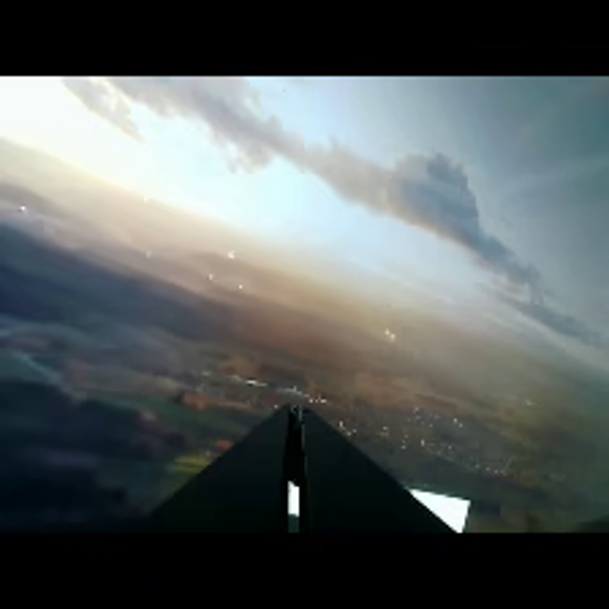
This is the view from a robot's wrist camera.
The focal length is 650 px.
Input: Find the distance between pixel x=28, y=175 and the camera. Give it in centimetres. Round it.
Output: ~40 cm
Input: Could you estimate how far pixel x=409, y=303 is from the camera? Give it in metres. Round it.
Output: ~0.57 m
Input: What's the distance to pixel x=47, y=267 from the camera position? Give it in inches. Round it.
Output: ~16 in
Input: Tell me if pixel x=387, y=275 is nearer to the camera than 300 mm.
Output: Nope
